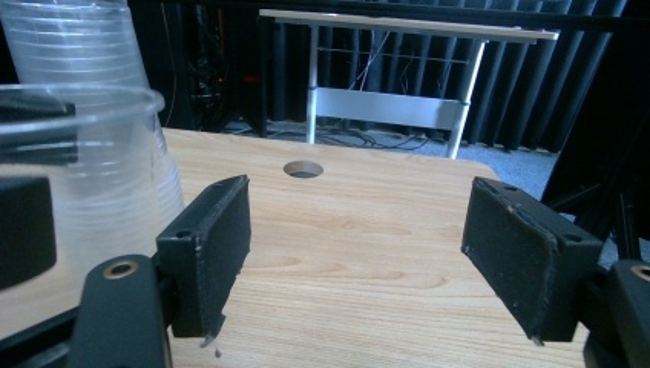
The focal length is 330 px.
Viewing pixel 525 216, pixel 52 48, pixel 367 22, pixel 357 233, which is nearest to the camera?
pixel 525 216

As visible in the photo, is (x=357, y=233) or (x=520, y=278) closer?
(x=520, y=278)

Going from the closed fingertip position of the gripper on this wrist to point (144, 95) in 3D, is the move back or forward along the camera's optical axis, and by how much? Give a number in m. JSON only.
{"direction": "forward", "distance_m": 0.064}

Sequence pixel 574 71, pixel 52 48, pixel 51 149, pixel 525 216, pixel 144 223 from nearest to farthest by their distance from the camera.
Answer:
pixel 525 216, pixel 51 149, pixel 52 48, pixel 144 223, pixel 574 71

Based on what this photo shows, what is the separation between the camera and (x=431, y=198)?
1.229 ft

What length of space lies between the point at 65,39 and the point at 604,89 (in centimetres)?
136.0

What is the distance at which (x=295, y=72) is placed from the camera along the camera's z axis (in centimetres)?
217.8

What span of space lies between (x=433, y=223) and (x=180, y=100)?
1.52 m

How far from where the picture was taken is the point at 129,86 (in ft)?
0.55

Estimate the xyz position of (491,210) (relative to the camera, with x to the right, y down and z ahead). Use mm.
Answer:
(45, 7, 90)

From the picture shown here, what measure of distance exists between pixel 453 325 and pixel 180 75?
159.5cm

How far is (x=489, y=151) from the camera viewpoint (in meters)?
2.12

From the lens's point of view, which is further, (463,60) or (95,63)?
(463,60)

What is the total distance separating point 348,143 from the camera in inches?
81.62

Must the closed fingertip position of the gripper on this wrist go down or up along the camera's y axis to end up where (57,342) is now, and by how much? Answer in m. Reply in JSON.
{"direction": "down", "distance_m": 0.021}

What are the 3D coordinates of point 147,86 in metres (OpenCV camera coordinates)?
(-0.096, -0.053, 0.181)

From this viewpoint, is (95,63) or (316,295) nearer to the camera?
(95,63)

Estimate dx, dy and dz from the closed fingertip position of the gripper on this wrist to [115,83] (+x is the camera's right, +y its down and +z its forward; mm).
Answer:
(-112, -56, 51)

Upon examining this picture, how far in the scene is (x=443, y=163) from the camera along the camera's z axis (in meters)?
0.46

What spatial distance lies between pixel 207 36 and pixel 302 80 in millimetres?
625

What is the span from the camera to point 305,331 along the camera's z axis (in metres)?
0.21

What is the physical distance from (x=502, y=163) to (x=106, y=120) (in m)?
2.15

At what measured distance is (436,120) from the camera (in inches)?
66.74

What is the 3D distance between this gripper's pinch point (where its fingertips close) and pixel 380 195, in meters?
0.27

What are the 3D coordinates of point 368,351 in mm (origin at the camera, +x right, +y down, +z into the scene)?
(27, 104, 206)

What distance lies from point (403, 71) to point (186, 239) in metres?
2.09

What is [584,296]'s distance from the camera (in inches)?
2.68
